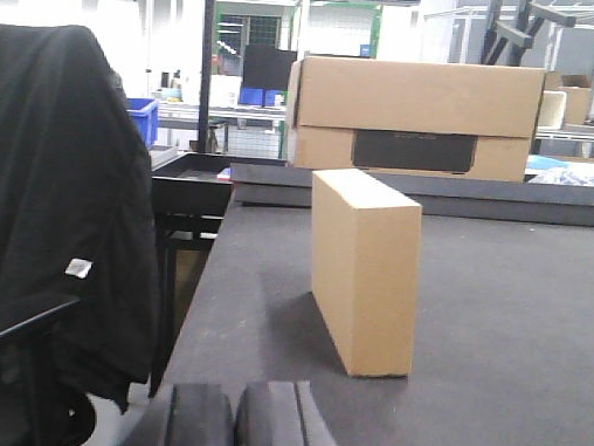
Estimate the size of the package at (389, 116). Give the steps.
Physical size ≈ 44.9 cm
Endpoints: (289, 110), (534, 125)
Size in pixels = √((534 - 289)² + (125 - 110)²) = 245 px
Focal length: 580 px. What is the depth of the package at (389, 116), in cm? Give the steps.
Depth = focal length · physical size / size in pixels = 580 · 44.9 / 245 = 106.3 cm
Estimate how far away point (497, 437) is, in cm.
39.7
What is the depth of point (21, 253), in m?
0.954
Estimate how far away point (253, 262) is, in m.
0.776
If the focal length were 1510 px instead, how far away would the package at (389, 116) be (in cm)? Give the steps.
Depth = focal length · physical size / size in pixels = 1510 · 44.9 / 245 = 276.7 cm
